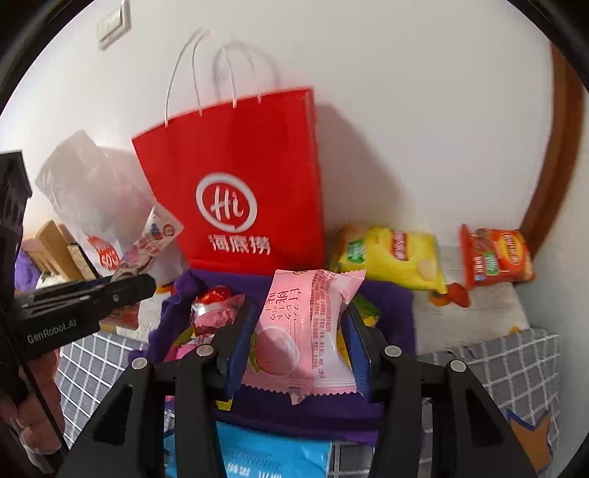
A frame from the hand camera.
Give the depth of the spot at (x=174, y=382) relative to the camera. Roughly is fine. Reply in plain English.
61 millimeters from the camera.
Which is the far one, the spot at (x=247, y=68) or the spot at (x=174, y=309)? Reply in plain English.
Farther: the spot at (x=174, y=309)
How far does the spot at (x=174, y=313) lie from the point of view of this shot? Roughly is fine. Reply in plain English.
Its depth is about 295 millimeters.
